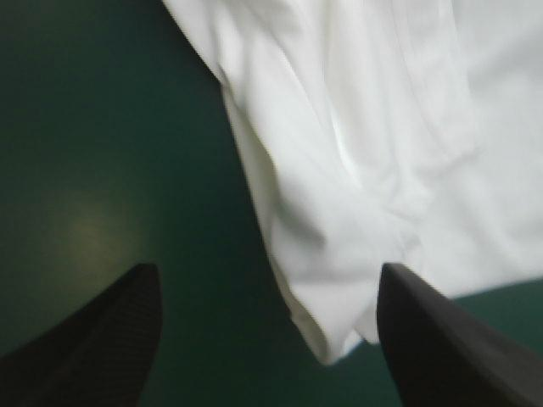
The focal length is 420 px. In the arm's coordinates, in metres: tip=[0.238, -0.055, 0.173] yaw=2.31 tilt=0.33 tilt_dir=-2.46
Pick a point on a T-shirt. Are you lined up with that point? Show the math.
T-shirt: pixel (385, 118)
Where the gripper would land: (268, 240)
Error right in the image ≈ 0.059 m
Error up in the image ≈ 0.057 m
Image right, in the arm's axes = (cos(yaw), sin(yaw)) = (cos(2.31), sin(2.31)) = (-0.674, 0.739)
Image up, in the arm's axes = (-sin(yaw), cos(yaw)) = (-0.739, -0.674)
Move = error right × image right + error up × image up = 0.059 × (-0.674, 0.739) + 0.057 × (-0.739, -0.674) = (-0.082, 0.005) m
New position = tip + move = (0.238, -0.055) + (-0.082, 0.005) = (0.156, -0.050) m
Distance to move = √((-0.082)² + 0.005²) = 0.082 m
Lined up (within 0.02 m)? 0.082 ≥ 0.02, so no
